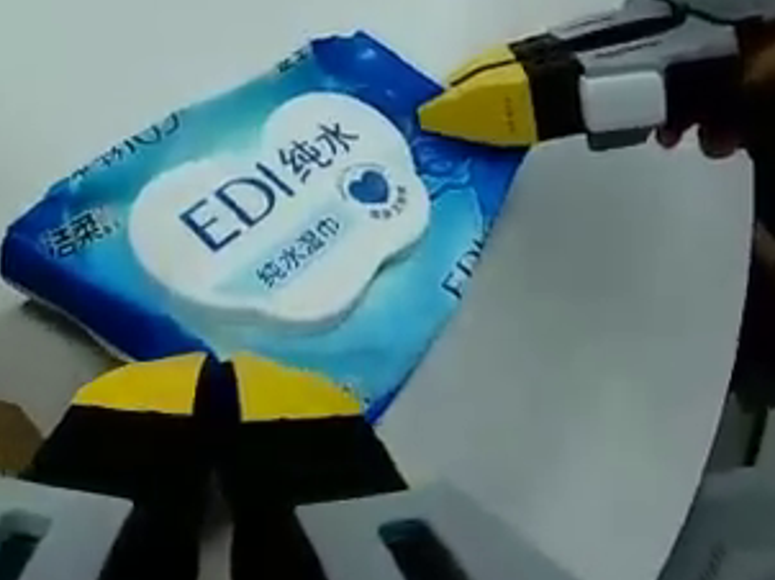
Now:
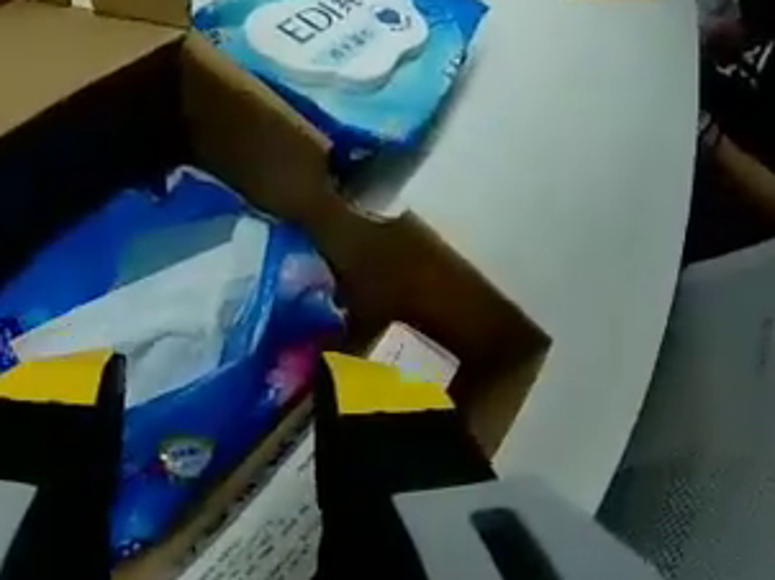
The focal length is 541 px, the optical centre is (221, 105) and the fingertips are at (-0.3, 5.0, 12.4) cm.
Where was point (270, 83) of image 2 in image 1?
[153, 331]
